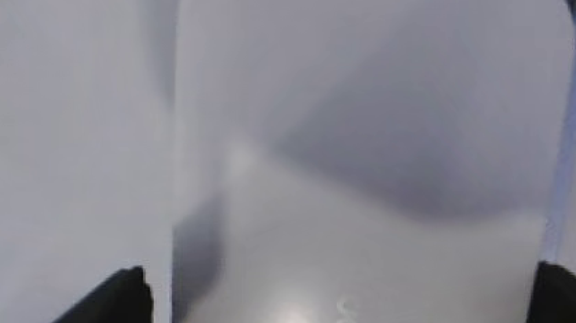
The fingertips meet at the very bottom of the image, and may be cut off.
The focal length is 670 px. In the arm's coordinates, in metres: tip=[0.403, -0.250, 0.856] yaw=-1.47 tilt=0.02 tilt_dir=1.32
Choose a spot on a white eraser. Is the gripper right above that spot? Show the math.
White eraser: at (364, 206)
Going straight down, the gripper lands at: (333, 308)
Gap right in the image ≈ 0.005 m
Gap up in the image ≈ 0.021 m
Image right, in the arm's axes = (cos(yaw), sin(yaw)) = (cos(-1.47), sin(-1.47)) = (0.101, -0.995)
Image up, in the arm's axes = (-sin(yaw), cos(yaw)) = (0.995, 0.101)
Move = gap right × image right + gap up × image up = 0.005 × (0.101, -0.995) + 0.021 × (0.995, 0.101) = (0.021, -0.003) m
New position = tip + move = (0.403, -0.250) + (0.021, -0.003) = (0.424, -0.253) m
Length of the move = √(0.021² + (-0.003)²) = 0.021 m
Lined up (within 0.02 m)? 0.021 ≥ 0.02, so no
